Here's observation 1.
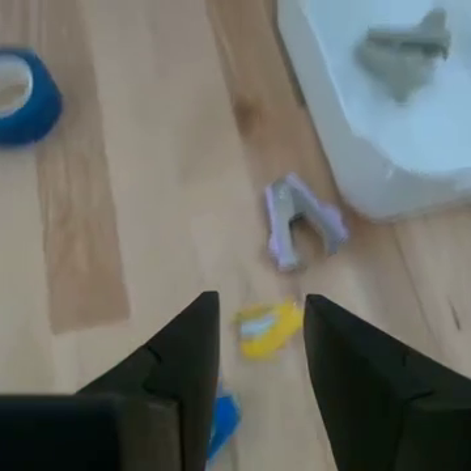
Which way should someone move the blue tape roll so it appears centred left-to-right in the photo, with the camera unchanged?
Right

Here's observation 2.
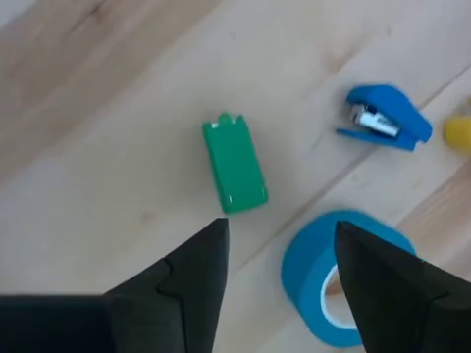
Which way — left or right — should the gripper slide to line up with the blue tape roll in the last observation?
Right

